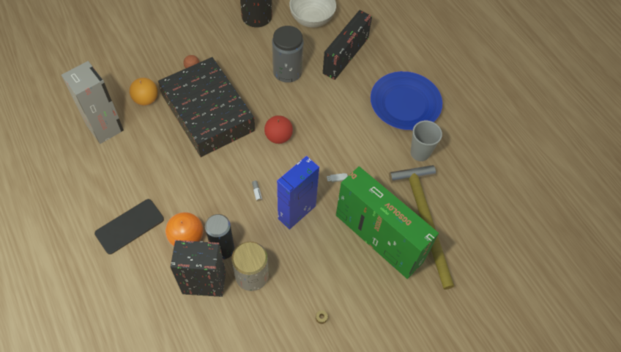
Input: Work out how far the can at column 250, row 265 is from the camera's viewpoint. Measure in metres.
Output: roughly 1.27 m
Input: Is the bowl at column 313, row 12 nearer the camera than the point at column 577, row 277, or is it the reverse?
Output: the point at column 577, row 277
Input: Who's closer to the camera, the point at column 94, row 54 or the point at column 365, row 228?
Output: the point at column 365, row 228
Input: how far apart the can at column 250, row 265 and the phone at column 129, row 226
Measure in metres.
Output: roughly 0.33 m
Input: Tell me the distance from the camera to the box at column 206, row 106. Measure in metres.
Output: roughly 1.52 m
Input: Estimate how far the point at column 365, row 228 lies from the bowl at column 313, row 12 in the physical scene. Measure in metres.
Output: roughly 0.71 m
Input: Judge whether the phone at column 129, row 226 lies more than 3.4 m away from the camera.
Output: no
Input: The box at column 206, row 106 from the point at column 233, row 247, distance? Measure in metres.
Output: roughly 0.37 m
